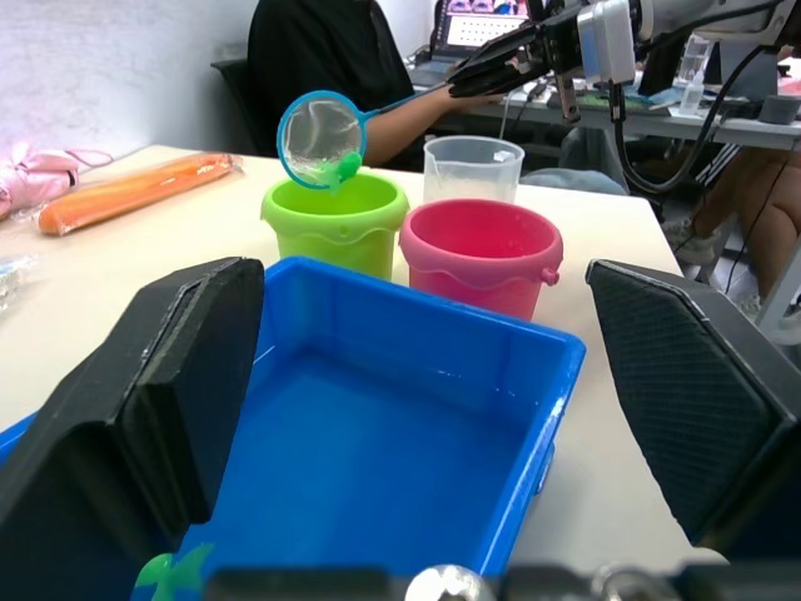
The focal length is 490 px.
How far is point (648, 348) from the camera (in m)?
0.08
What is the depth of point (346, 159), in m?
0.38
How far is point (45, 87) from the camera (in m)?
0.64
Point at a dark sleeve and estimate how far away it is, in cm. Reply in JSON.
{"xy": [290, 49], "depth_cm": 91.2}
